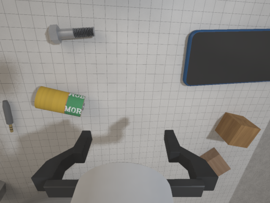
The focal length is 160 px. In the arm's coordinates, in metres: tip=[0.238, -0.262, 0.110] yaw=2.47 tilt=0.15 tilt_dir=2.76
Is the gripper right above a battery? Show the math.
Battery: pixel (59, 101)
Where the gripper would land: (122, 103)
Gap right in the image ≈ -0.071 m
Gap up in the image ≈ 0.022 m
Image right, in the arm's axes = (cos(yaw), sin(yaw)) = (cos(2.47), sin(2.47)) = (-0.783, 0.622)
Image up, in the arm's axes = (-sin(yaw), cos(yaw)) = (-0.622, -0.783)
Move = gap right × image right + gap up × image up = -0.071 × (-0.783, 0.622) + 0.022 × (-0.622, -0.783) = (0.042, -0.061) m
New position = tip + move = (0.238, -0.262) + (0.042, -0.061) = (0.280, -0.323) m
Length of the move = √(0.042² + (-0.061)²) = 0.074 m
Lined up (within 0.02 m)? 0.074 ≥ 0.02, so no
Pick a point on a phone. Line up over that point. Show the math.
Phone: pixel (227, 56)
Where the gripper would land: (122, 103)
Gap right in the image ≈ 0.133 m
Gap up in the image ≈ 0.057 m
Image right, in the arm's axes = (cos(yaw), sin(yaw)) = (cos(2.47), sin(2.47)) = (-0.783, 0.622)
Image up, in the arm's axes = (-sin(yaw), cos(yaw)) = (-0.622, -0.783)
Move = gap right × image right + gap up × image up = 0.133 × (-0.783, 0.622) + 0.057 × (-0.622, -0.783) = (-0.140, 0.038) m
New position = tip + move = (0.238, -0.262) + (-0.140, 0.038) = (0.098, -0.224) m
Length of the move = √((-0.140)² + 0.038²) = 0.145 m
Lined up already (within 0.02 m)? 0.145 ≥ 0.02, so no
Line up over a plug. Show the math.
Plug: pixel (8, 114)
Where the gripper would land: (122, 103)
Gap right in the image ≈ -0.140 m
Gap up in the image ≈ 0.001 m
Image right, in the arm's axes = (cos(yaw), sin(yaw)) = (cos(2.47), sin(2.47)) = (-0.783, 0.622)
Image up, in the arm's axes = (-sin(yaw), cos(yaw)) = (-0.622, -0.783)
Move = gap right × image right + gap up × image up = -0.140 × (-0.783, 0.622) + 0.001 × (-0.622, -0.783) = (0.109, -0.088) m
New position = tip + move = (0.238, -0.262) + (0.109, -0.088) = (0.347, -0.350) m
Length of the move = √(0.109² + (-0.088)²) = 0.140 m
Lined up already (within 0.02 m)? 0.140 ≥ 0.02, so no
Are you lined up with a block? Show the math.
Block: pixel (236, 130)
Where the gripper would land: (122, 103)
Gap right in the image ≈ 0.154 m
Gap up in the image ≈ -0.040 m
Image right, in the arm's axes = (cos(yaw), sin(yaw)) = (cos(2.47), sin(2.47)) = (-0.783, 0.622)
Image up, in the arm's axes = (-sin(yaw), cos(yaw)) = (-0.622, -0.783)
Move = gap right × image right + gap up × image up = 0.154 × (-0.783, 0.622) + (-0.040) × (-0.622, -0.783) = (-0.096, 0.127) m
New position = tip + move = (0.238, -0.262) + (-0.096, 0.127) = (0.142, -0.135) m
Length of the move = √((-0.096)² + 0.127²) = 0.159 m
Lined up (within 0.02 m)? 0.159 ≥ 0.02, so no
